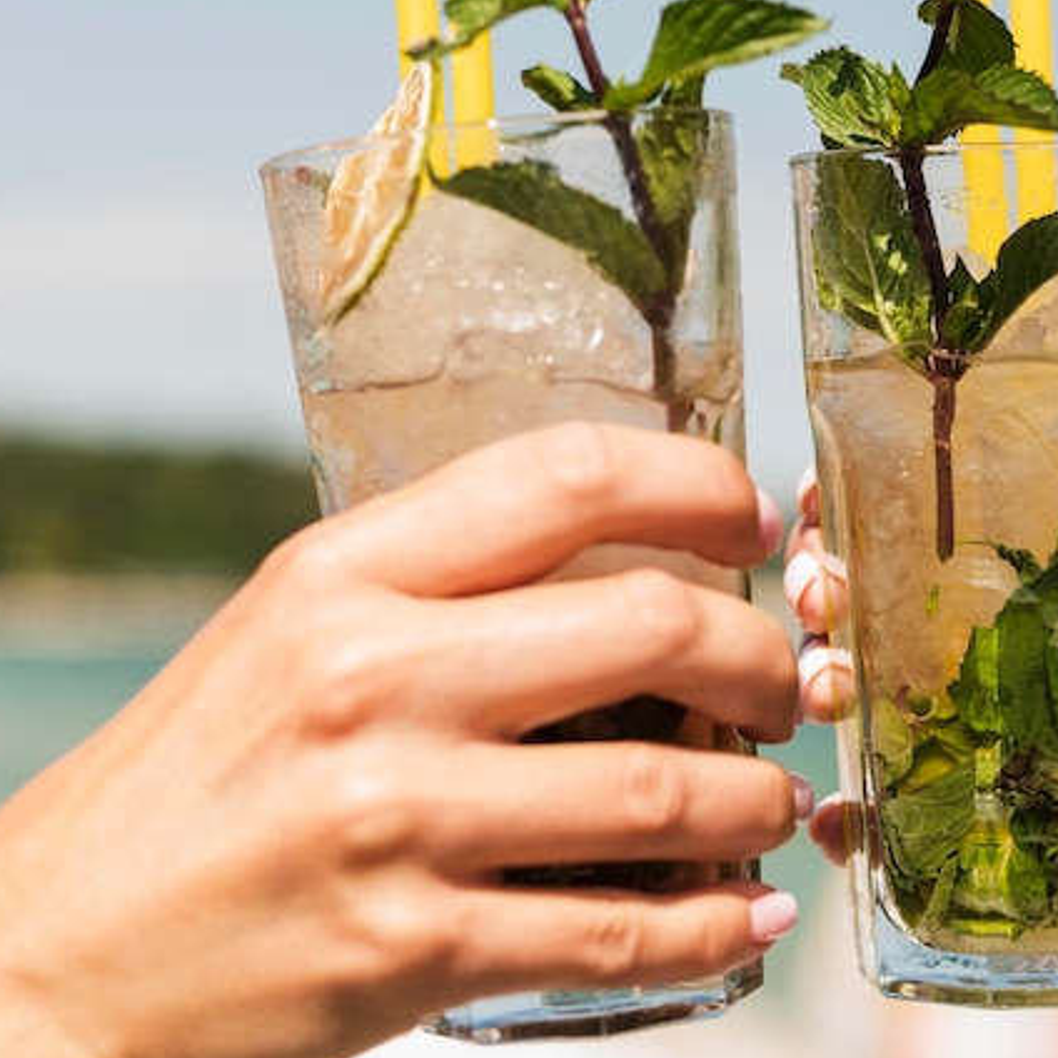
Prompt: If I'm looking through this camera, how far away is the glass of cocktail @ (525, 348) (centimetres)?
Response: About 50.4 cm from the camera.

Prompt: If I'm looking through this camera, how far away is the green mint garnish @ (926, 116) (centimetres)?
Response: About 52.9 cm from the camera.

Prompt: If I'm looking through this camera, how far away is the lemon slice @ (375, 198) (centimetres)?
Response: About 50.3 cm from the camera.

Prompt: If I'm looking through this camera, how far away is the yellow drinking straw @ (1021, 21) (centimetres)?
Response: About 57.1 cm from the camera.

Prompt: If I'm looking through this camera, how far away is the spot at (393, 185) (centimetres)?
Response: About 50.0 cm from the camera.

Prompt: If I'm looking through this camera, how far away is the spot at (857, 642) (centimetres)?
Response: About 56.1 cm from the camera.

